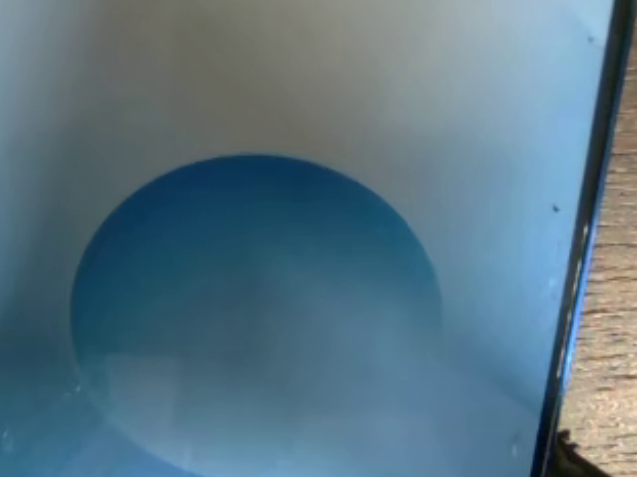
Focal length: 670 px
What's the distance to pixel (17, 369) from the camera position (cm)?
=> About 7.9 cm
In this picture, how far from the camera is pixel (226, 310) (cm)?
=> About 7.7 cm
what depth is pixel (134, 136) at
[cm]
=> About 6.9 cm
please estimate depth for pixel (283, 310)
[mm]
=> About 78 mm
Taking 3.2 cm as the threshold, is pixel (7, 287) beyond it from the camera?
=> Yep
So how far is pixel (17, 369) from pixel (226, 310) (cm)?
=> About 2.7 cm
